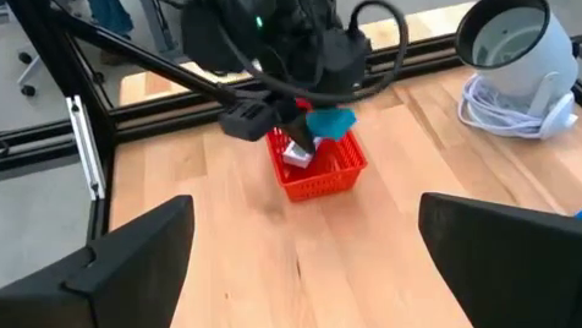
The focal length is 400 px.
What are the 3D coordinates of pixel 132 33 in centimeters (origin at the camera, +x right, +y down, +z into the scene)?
(-90.8, -74.6, 220.1)

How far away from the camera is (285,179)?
0.547 m

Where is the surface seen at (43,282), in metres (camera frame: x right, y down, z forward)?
(-0.039, 0.019, 0.061)

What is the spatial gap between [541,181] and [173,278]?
56.1 cm

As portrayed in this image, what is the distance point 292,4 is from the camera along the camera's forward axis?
0.335 meters

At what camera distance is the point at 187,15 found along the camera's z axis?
279 millimetres

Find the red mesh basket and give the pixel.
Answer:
(316, 167)

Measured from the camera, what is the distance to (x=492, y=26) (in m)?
0.536

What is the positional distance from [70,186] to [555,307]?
6.047ft

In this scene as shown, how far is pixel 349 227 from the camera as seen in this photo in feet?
1.658

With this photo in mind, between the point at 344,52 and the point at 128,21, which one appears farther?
the point at 128,21

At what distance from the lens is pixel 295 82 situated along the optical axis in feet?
1.190

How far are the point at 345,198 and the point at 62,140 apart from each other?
0.458 metres

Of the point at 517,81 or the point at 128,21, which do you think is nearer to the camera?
the point at 517,81

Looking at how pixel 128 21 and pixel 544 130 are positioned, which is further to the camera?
pixel 128 21

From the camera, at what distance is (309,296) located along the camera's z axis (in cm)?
45.1

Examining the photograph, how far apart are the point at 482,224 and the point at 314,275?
1.315 ft

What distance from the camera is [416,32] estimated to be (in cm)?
76.3
